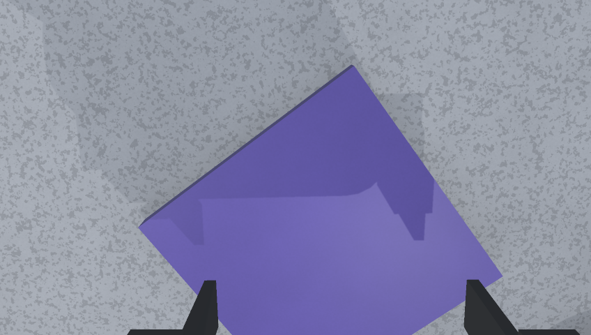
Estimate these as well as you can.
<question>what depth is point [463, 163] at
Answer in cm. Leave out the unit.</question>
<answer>20.4</answer>
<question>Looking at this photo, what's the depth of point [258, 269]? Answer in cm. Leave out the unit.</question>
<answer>20.4</answer>
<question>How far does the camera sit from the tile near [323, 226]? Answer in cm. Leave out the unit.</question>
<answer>20.0</answer>
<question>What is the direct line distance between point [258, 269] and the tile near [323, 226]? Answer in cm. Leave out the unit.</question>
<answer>3.2</answer>
